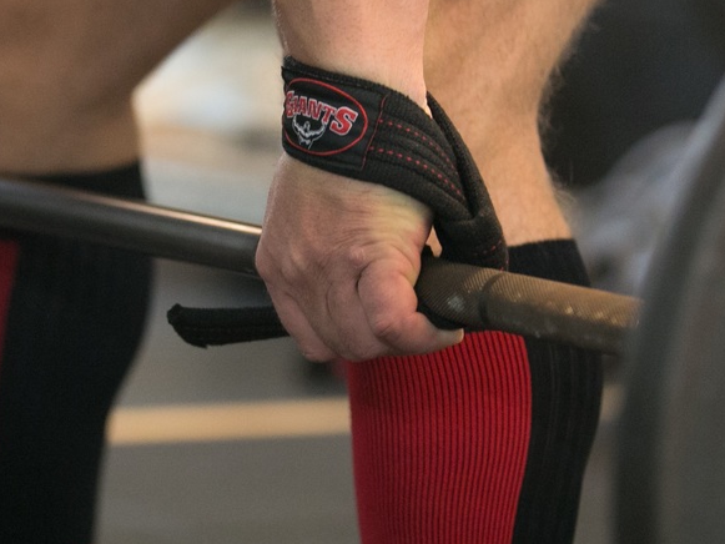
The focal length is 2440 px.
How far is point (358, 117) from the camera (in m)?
1.23
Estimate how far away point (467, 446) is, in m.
1.35
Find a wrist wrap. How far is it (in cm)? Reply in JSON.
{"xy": [367, 156], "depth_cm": 123.3}
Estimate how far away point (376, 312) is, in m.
1.24
